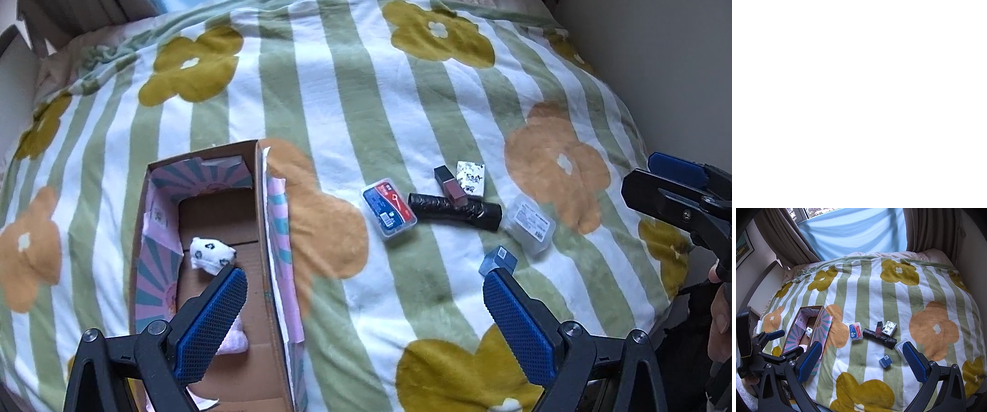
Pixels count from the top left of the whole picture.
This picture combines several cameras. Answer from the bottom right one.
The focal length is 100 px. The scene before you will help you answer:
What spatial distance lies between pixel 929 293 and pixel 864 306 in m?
0.351

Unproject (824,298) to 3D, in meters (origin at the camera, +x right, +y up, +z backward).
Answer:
(-0.231, 0.100, -0.568)

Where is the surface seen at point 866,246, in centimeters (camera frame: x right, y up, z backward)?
(5.0, 75.9, -86.9)

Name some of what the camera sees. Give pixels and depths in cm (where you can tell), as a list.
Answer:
- clear case (900, 347)
- small blue box (885, 361): 31.4 cm

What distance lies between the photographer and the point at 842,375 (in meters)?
0.314

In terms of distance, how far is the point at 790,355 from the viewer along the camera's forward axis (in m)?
0.122

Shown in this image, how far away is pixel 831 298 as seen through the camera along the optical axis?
1.840 feet

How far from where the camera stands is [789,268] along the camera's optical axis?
907mm

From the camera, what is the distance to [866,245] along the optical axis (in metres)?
0.855

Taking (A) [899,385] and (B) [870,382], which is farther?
(B) [870,382]

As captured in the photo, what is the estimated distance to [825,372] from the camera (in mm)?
336

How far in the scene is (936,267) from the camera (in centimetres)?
49.7

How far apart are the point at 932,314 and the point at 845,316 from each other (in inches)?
17.45

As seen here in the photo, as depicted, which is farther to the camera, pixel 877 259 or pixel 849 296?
pixel 877 259

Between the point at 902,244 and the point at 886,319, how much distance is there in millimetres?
911

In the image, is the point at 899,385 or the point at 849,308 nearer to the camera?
the point at 899,385

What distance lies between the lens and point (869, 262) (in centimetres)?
62.8

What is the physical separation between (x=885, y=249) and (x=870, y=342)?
993 millimetres
